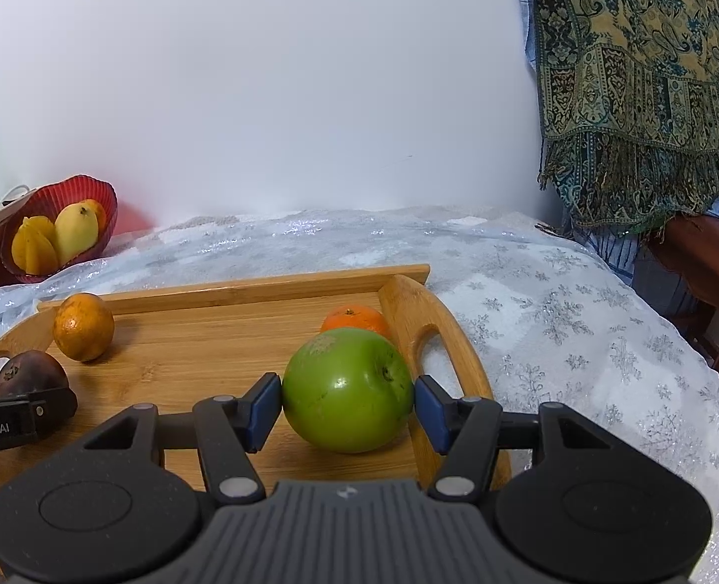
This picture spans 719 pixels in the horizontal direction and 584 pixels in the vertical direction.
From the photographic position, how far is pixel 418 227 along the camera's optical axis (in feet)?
1.514

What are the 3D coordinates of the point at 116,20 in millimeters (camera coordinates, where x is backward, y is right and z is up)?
(-398, -412, 466)

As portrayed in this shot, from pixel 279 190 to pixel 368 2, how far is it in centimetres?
34.7

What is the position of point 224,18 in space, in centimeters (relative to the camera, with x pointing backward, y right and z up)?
(-43.5, -20.8, 42.9)

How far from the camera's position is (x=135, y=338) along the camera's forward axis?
25.9 centimetres

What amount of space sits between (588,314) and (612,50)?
415 mm

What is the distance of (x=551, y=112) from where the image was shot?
1.623 feet

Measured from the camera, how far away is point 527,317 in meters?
0.281

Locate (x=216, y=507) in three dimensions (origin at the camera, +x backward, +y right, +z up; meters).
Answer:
(-0.053, -0.025, -0.038)

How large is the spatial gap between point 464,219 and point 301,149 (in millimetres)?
280

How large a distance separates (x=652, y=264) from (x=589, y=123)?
25.9cm

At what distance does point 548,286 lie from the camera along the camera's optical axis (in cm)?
32.8

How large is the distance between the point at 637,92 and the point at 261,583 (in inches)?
27.25

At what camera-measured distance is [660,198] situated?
0.449 meters

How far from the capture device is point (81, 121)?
1.579 feet

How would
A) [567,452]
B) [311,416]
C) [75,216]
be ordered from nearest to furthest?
[567,452]
[311,416]
[75,216]

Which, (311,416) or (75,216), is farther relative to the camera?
(75,216)

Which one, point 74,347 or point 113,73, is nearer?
point 74,347

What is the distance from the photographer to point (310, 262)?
381mm

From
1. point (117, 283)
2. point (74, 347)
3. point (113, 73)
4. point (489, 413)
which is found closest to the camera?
point (489, 413)

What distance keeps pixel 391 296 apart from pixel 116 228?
595 mm

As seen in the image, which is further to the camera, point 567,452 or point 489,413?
point 489,413

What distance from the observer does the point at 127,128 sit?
19.93 inches
